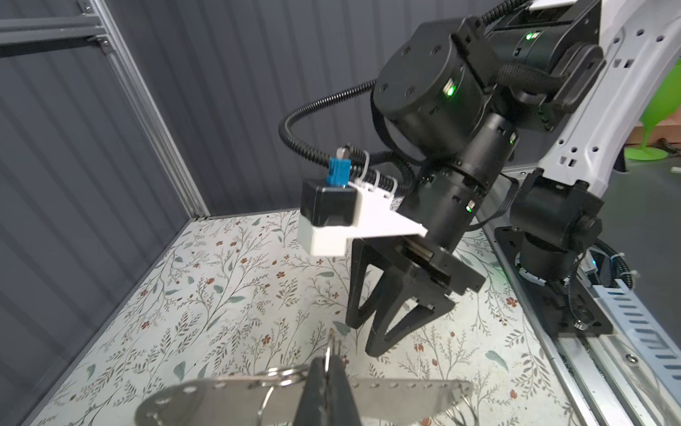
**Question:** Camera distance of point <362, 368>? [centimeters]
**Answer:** 37.6

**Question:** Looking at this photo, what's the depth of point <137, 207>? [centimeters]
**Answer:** 63.4

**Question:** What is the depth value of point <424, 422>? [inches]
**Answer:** 12.5

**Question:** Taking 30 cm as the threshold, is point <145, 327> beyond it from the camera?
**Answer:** Yes.

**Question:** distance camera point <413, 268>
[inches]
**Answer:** 8.1

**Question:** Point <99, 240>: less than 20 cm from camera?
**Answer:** No.

